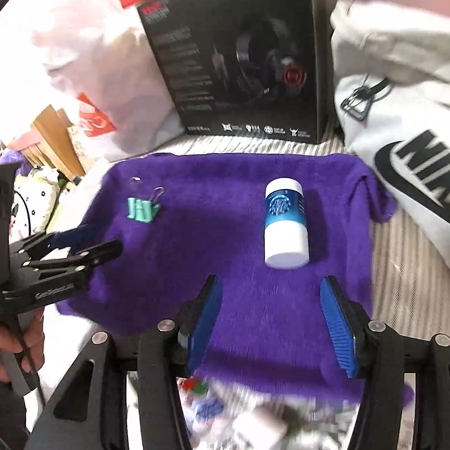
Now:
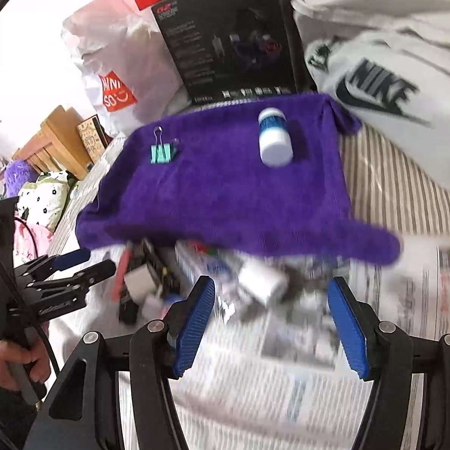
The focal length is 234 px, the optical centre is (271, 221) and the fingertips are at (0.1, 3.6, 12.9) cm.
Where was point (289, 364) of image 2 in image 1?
out of view
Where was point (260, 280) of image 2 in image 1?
[256, 432]
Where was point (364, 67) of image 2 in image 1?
[425, 144]
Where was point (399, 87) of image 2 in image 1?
out of view
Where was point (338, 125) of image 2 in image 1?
[371, 211]
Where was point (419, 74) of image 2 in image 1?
out of view
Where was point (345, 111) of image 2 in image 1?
[380, 187]
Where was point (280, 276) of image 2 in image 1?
[279, 427]
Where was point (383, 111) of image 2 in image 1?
[435, 210]
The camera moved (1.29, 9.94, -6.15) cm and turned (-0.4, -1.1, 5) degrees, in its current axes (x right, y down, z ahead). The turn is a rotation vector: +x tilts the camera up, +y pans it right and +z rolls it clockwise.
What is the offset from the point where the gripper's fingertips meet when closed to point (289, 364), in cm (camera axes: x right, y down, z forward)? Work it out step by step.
In image 1: out of view, so can't triangulate
Depth by eye ≈ 15.6 cm
Right of the camera ≈ 1.4 cm
Down from the camera ≈ 11.0 cm
From the fingertips = (right, down, depth) − fingertips = (1.4, 11.0, 15.6) − (0.1, 3.6, 12.9) = (1.3, 7.4, 2.7) cm
Would the fingertips close on that exact spot? no
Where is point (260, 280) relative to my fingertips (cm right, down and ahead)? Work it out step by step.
In image 1: (256, 432)
Lens distortion: too large to triangulate
Depth by eye ≈ 17.2 cm
Right of the camera = (x − centre x) × depth ÷ focal length = (260 − 271) × 17.2 ÷ 234 = -0.8 cm
Down from the camera = (y − centre y) × depth ÷ focal length = (280 − 221) × 17.2 ÷ 234 = 4.3 cm
From the fingertips = (right, down, depth) − fingertips = (-0.8, 4.3, 17.2) − (0.1, 3.6, 12.9) = (-0.9, 0.7, 4.3) cm
Would the fingertips close on that exact spot? no
